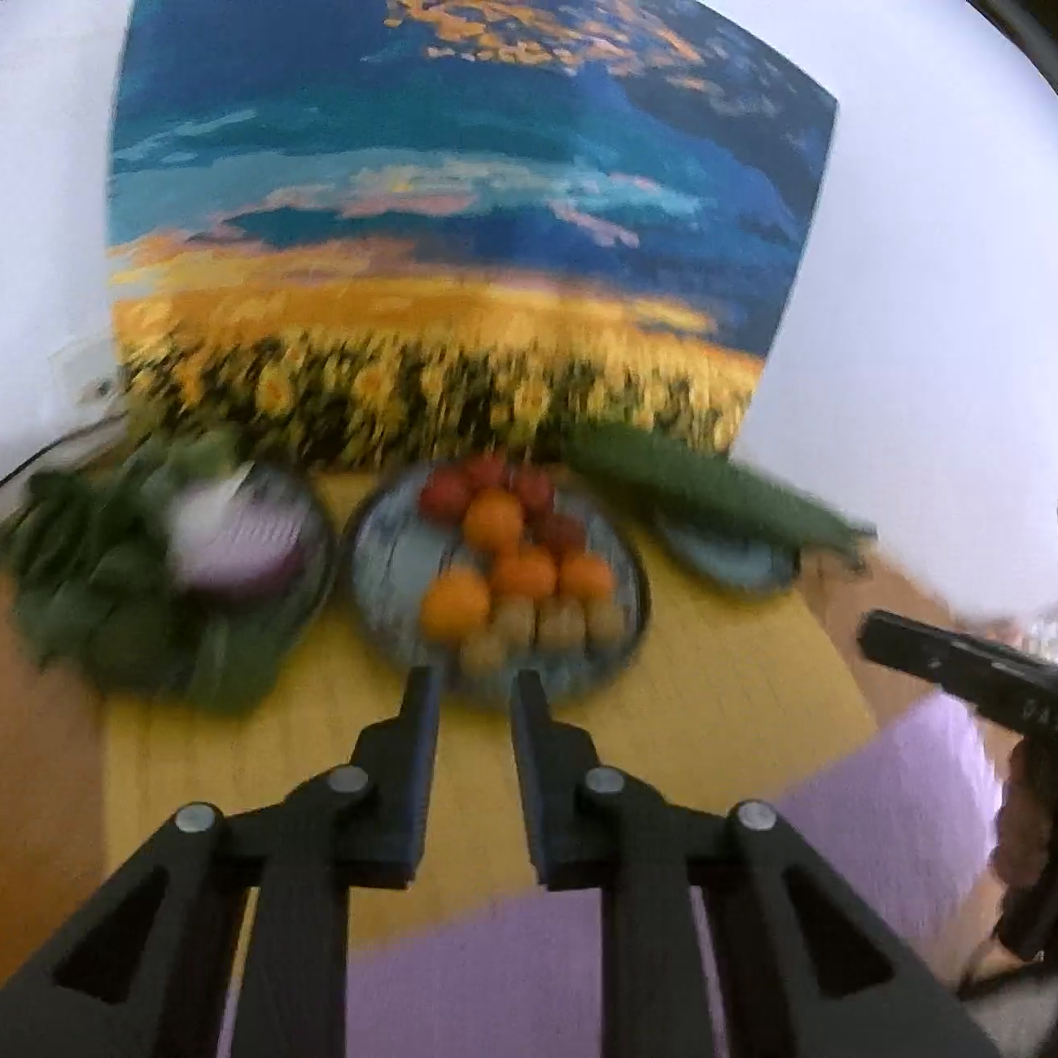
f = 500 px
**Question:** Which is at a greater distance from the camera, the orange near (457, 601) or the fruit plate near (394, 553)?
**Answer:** That would be the fruit plate.

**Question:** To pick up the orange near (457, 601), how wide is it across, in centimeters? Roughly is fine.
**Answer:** About 3 centimeters across.

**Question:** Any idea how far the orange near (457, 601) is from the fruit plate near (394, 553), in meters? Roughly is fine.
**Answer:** Just about 0.06 meters.

